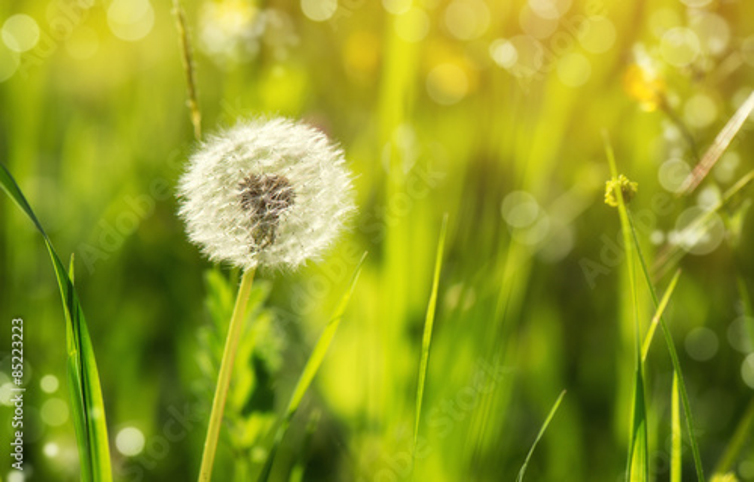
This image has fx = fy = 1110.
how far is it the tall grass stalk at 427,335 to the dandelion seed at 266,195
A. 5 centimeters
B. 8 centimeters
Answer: A
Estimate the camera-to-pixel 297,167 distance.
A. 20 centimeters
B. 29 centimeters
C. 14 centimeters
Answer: B
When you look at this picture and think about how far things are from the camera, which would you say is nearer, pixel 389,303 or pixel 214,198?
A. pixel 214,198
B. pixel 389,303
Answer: A
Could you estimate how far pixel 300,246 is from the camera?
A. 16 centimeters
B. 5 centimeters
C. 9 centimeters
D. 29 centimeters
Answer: D
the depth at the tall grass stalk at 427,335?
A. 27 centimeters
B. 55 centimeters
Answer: A
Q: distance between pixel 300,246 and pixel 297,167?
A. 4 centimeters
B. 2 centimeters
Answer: B
